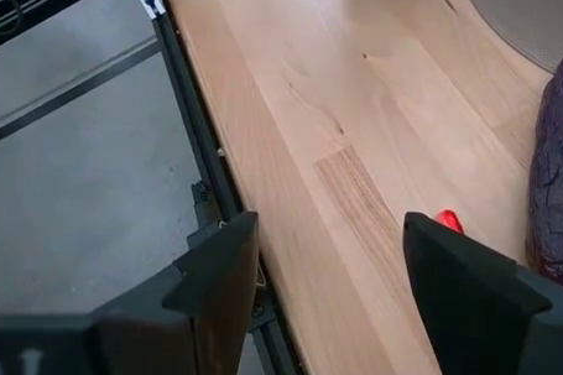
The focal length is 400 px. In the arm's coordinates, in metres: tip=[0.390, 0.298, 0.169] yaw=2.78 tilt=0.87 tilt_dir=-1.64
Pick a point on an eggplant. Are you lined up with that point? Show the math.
Eggplant: pixel (561, 237)
Spot straight below the gripper: (405, 306)
Gap right in the picture ≈ 0.091 m
Gap up in the picture ≈ 0.030 m
Picture right, in the arm's axes = (cos(yaw), sin(yaw)) = (cos(2.78), sin(2.78)) = (-0.935, 0.354)
Picture up, in the arm's axes = (-sin(yaw), cos(yaw)) = (-0.354, -0.935)
Move = gap right * picture right + gap up * picture up = 0.091 * (-0.935, 0.354) + 0.030 * (-0.354, -0.935) = (-0.096, 0.004) m
Target = tip + move = (0.390, 0.298) + (-0.096, 0.004) = (0.294, 0.302) m
Distance to move = sqrt((-0.096)^2 + 0.004^2) = 0.096 m
Lined up (within 0.02 m)? 0.096 >= 0.02, so no
